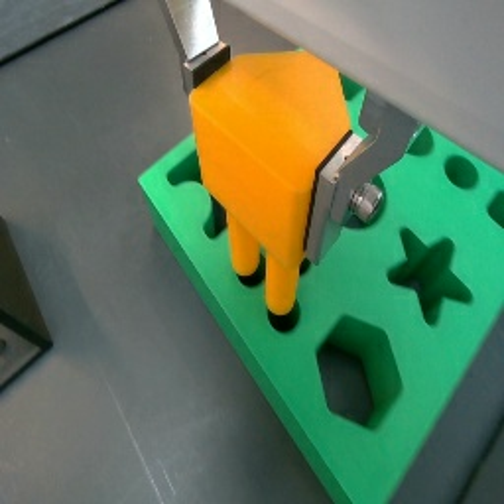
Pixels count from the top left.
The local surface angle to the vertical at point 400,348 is 89 degrees.
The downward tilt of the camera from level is 62 degrees.
